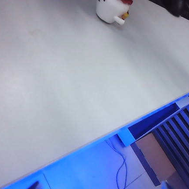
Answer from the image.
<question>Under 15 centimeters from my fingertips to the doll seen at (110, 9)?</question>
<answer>no</answer>
